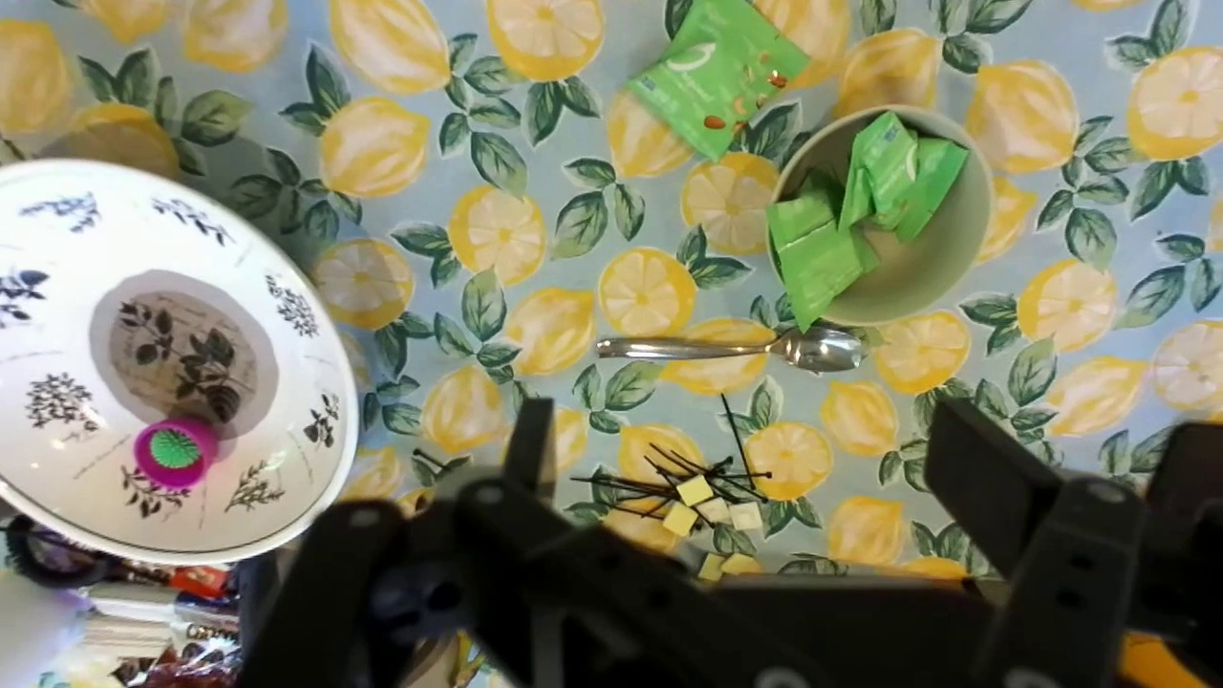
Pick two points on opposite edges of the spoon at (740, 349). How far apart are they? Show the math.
Physical size ≈ 20.8 cm
Endpoints: (595, 349), (862, 349)
Size in the image = 862 - 595 = 267 px
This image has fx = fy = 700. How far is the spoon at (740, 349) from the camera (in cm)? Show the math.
Depth = focal length * physical size / size in the image = 700 * 20.8 / 267 = 54.5 cm
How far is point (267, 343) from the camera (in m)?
0.568
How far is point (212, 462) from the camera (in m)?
0.604
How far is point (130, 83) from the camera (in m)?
0.499
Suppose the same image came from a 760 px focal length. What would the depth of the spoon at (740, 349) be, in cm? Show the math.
Depth = focal length * physical size / size in the image = 760 * 20.8 / 267 = 59.2 cm
